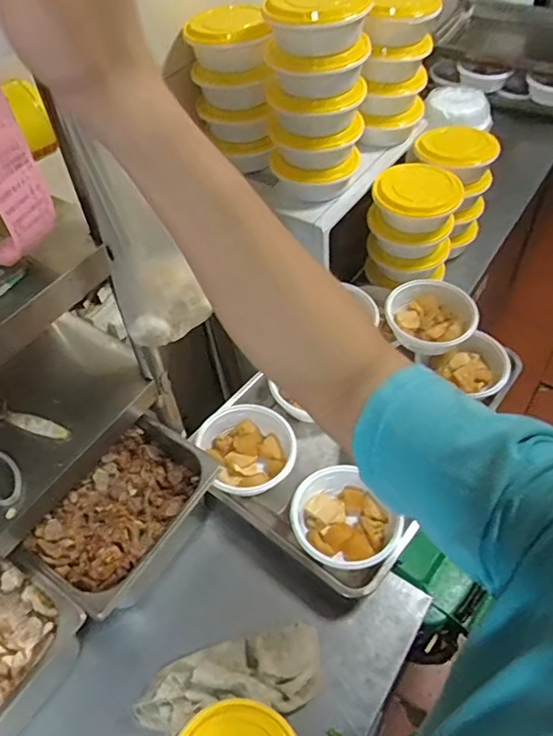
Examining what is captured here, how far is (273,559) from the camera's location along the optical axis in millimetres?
922

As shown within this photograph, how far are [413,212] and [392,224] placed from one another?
0.179 feet

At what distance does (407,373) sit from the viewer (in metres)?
0.374

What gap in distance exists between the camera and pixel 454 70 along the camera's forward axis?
1.968m

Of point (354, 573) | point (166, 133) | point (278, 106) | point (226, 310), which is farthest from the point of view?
point (278, 106)

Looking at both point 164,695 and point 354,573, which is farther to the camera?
point 354,573

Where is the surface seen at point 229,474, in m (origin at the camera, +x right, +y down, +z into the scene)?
(-0.084, 0.188, 0.969)

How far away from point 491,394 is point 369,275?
1.285ft

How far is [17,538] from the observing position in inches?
30.23

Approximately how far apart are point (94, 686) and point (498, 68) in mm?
2212

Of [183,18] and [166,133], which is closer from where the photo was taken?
[166,133]

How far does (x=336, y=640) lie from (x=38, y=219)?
0.683 metres

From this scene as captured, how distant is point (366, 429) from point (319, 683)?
0.565 metres

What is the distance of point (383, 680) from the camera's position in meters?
0.787

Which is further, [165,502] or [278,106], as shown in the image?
[278,106]

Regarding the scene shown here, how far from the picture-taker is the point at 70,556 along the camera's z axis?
2.554 feet

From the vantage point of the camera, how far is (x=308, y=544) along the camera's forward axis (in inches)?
33.21

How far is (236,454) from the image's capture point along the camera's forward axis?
979 millimetres

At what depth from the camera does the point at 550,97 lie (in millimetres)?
2042

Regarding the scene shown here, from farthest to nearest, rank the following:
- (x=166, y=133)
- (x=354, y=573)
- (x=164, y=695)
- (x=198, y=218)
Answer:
(x=354, y=573)
(x=164, y=695)
(x=198, y=218)
(x=166, y=133)

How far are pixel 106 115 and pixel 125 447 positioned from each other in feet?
2.415

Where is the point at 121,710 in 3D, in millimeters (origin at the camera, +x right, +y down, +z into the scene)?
(-221, 490, 786)

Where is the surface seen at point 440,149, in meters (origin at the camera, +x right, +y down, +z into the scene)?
(0.371, -0.493, 1.244)
